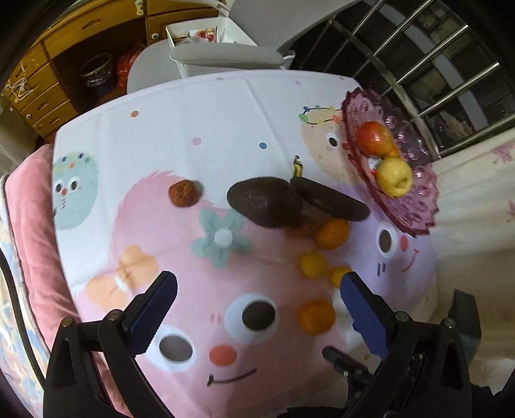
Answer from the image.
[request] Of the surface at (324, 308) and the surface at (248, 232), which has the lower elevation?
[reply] The surface at (248, 232)
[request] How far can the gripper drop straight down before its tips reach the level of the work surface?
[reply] 9.9 cm
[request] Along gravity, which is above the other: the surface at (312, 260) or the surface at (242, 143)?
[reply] The surface at (312, 260)
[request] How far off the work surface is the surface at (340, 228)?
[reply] 4.1 cm
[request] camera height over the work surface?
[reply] 22.9 cm
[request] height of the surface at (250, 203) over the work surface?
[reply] 4.0 cm
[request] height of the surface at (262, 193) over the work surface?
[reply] 4.8 cm
